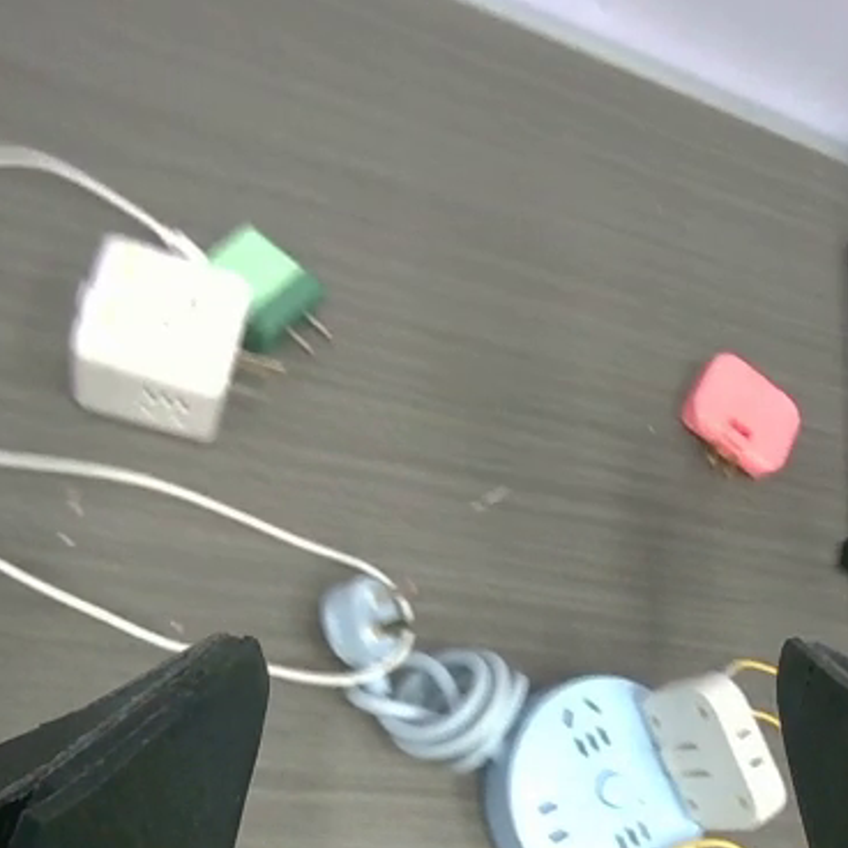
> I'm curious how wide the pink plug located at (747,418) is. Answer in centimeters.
approximately 6.7 centimeters
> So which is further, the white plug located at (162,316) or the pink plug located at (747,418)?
the pink plug
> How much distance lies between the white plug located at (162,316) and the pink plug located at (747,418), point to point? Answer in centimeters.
approximately 31.5 centimeters
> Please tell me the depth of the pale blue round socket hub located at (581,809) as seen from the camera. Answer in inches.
approximately 15.3 inches
